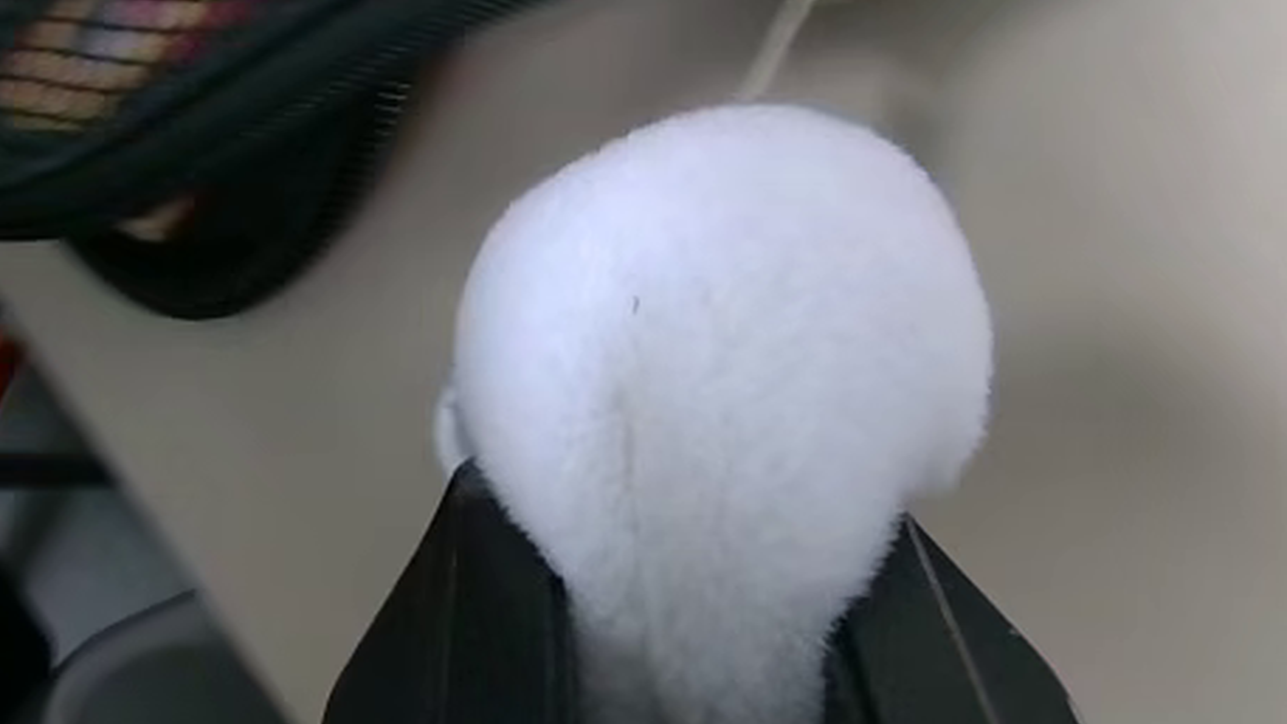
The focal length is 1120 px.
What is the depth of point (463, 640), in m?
0.064
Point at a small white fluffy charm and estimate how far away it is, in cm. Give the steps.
Position in the image: (727, 333)
Edges: (629, 136), (821, 683)
Size in the image = sqrt((821 - 629)^2 + (683 - 136)^2) = 580 px
Actual size: about 3.7 cm
Depth = focal length * actual size / size in the image = 1120 * 3.7 / 580 = 7.1 cm
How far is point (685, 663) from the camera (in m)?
0.067
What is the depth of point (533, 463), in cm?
6.9
